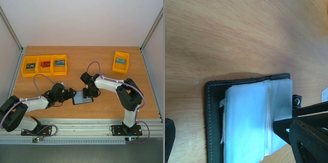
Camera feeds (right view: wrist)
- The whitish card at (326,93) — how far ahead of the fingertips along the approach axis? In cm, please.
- Estimated 25.3 centimetres.
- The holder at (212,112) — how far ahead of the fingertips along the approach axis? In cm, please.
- Estimated 2.3 centimetres.
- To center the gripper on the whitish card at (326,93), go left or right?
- The whitish card at (326,93)? right.
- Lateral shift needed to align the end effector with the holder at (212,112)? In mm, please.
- Looks like 17 millimetres to the left.
